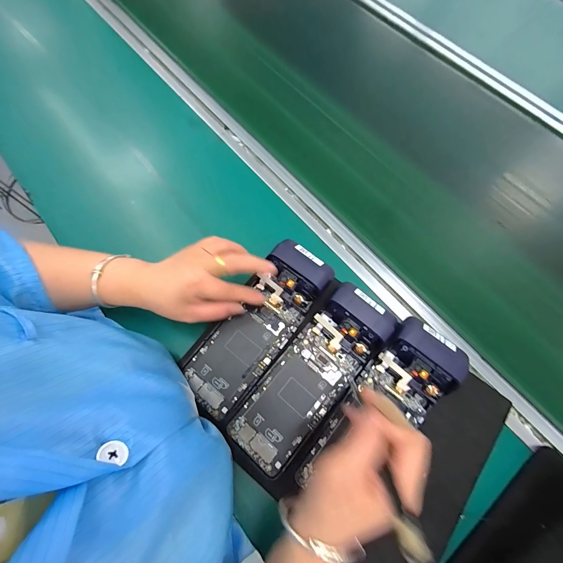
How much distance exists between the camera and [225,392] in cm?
33.1

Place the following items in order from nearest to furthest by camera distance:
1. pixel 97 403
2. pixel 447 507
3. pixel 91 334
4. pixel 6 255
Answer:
pixel 97 403 → pixel 91 334 → pixel 6 255 → pixel 447 507

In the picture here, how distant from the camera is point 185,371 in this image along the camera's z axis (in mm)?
339

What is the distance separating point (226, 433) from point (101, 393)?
0.497 ft

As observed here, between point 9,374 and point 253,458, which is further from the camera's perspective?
point 253,458

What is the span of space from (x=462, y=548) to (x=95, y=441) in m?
0.370

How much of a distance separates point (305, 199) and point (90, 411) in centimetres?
37.5

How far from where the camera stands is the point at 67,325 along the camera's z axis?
0.776 feet

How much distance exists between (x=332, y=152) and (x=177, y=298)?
37.9cm

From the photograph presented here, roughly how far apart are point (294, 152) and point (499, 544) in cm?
61.6

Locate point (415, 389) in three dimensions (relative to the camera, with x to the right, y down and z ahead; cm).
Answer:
(15.1, 12.1, 31.8)

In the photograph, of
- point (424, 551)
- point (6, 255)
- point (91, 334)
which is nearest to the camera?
point (424, 551)

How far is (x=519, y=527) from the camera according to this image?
0.904 ft

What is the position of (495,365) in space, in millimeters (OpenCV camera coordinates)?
(278, 110, 369)

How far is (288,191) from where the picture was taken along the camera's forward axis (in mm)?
457

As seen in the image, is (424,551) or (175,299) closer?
(424,551)

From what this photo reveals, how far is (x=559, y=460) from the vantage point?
0.304 metres

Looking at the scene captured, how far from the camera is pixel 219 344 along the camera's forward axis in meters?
0.350

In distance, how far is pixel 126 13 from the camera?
1.886 feet

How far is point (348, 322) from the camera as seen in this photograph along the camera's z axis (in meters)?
0.324

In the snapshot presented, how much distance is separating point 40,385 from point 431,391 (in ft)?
1.156

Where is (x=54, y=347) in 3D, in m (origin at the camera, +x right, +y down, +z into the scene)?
(-0.170, 0.050, 0.212)

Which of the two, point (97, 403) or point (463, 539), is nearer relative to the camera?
point (97, 403)
